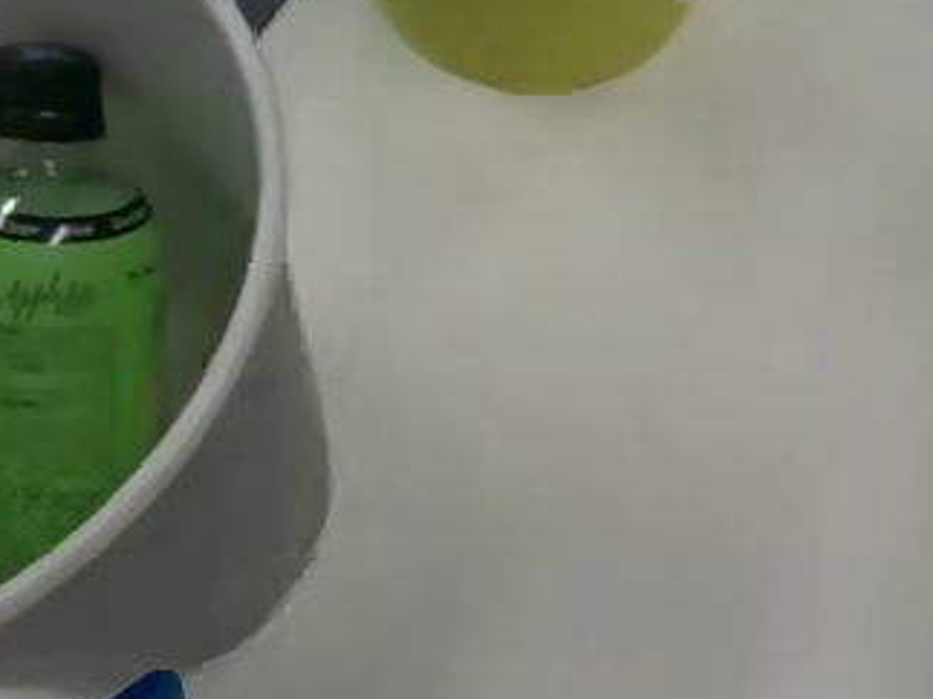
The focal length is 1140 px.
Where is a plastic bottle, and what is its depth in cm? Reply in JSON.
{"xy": [53, 298], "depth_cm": 32.2}
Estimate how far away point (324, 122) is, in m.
0.521
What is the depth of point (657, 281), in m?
0.503
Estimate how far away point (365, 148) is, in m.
0.517
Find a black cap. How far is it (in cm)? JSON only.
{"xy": [24, 93], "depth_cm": 31.5}
